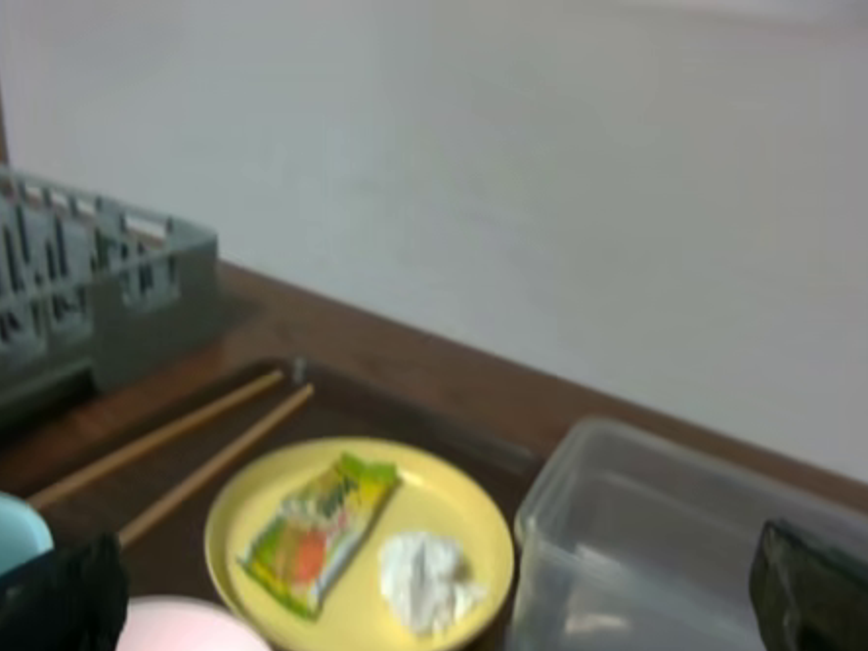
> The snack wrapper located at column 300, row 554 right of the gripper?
no
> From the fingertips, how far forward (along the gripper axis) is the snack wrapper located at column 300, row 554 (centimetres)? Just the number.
21.8
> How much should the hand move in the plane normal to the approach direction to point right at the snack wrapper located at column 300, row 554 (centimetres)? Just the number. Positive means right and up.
(-7.6, -19.4)
